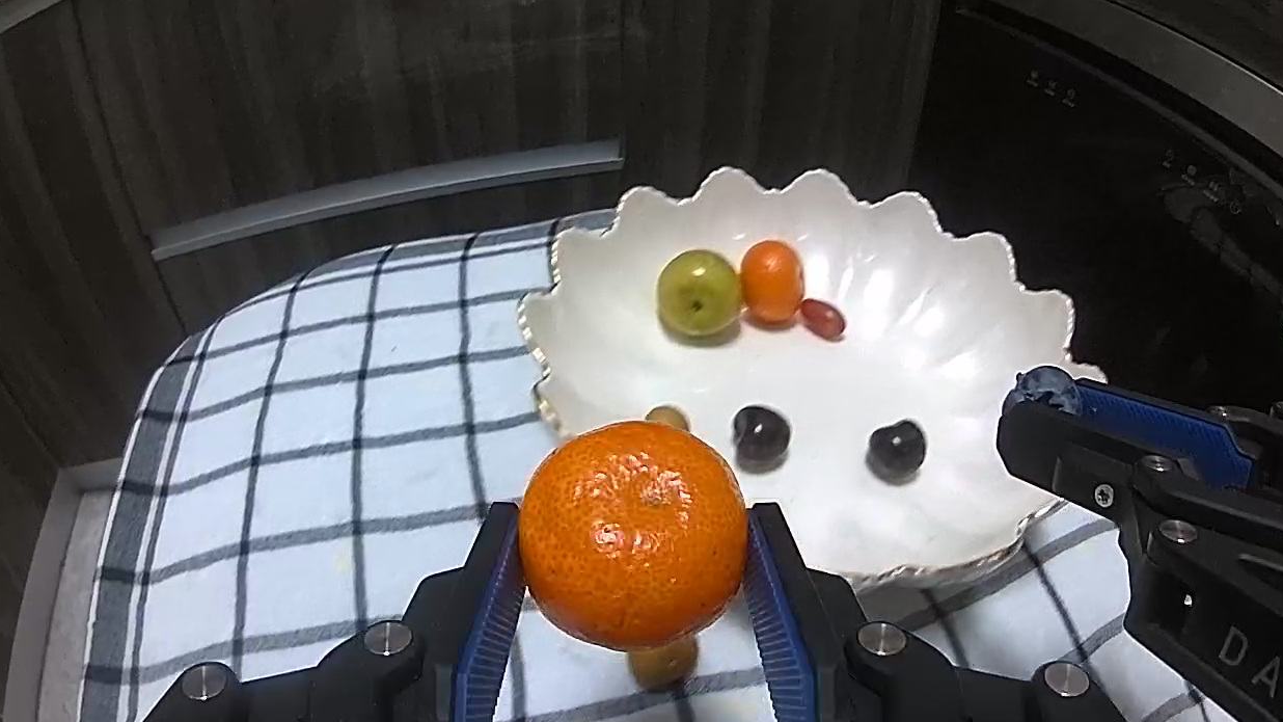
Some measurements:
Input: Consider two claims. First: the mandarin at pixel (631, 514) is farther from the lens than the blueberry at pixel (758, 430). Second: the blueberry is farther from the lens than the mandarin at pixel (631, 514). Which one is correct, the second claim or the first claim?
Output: The second claim
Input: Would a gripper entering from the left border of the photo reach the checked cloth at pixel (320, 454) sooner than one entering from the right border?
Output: Yes
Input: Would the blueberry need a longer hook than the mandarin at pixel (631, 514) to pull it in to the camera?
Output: Yes
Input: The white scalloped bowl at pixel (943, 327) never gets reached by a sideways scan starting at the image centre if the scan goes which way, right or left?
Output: Left
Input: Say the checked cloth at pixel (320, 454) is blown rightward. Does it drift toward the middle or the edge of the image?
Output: The middle
